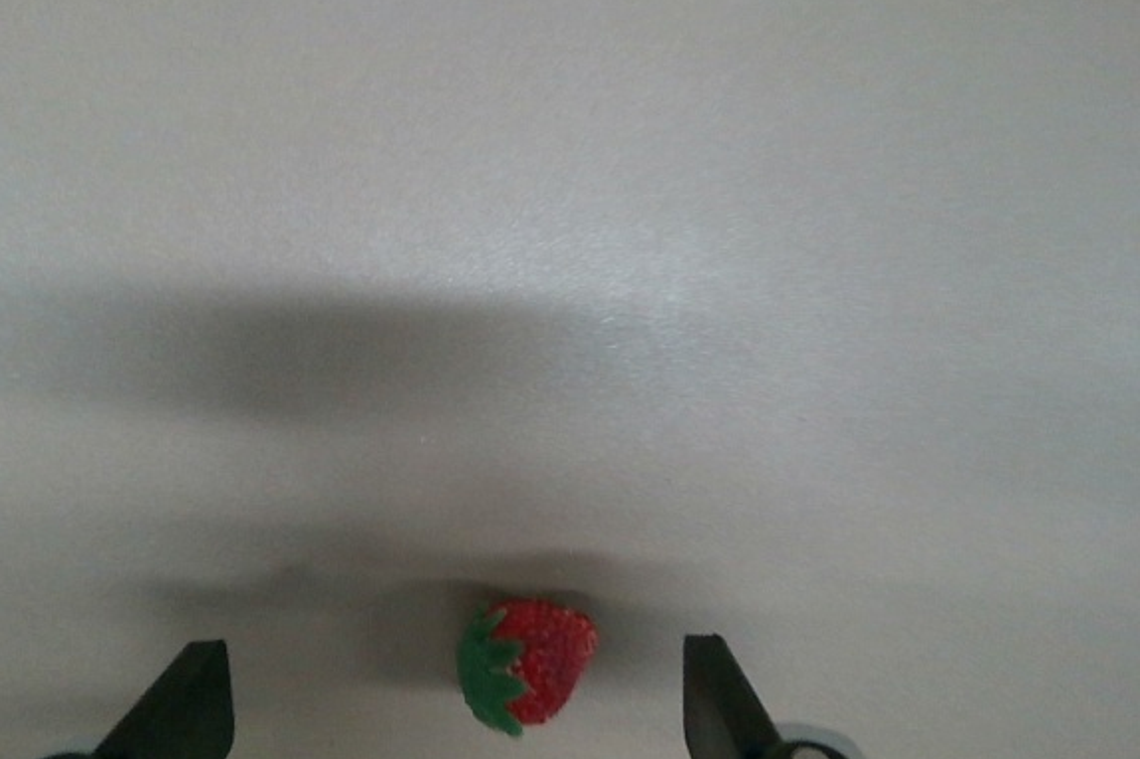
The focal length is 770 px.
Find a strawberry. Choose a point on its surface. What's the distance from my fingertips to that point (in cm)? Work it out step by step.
Where the fingertips would meet: at (458, 652), depth ≈ 16.4 cm
Strawberry: at (525, 652), depth ≈ 18.7 cm
Forward = object depth − fingertip depth = 18.7 − 16.4 = 2.3 cm
Right of the fingertips ≈ 1.5 cm
Down from the fingertips ≈ 0.8 cm
Distance = √(forward² + right² + down²) = √(2.3² + 1.5² + 0.8²) = 2.9 cm
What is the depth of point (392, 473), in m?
0.203
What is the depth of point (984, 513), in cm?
20.8
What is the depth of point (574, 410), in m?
0.203
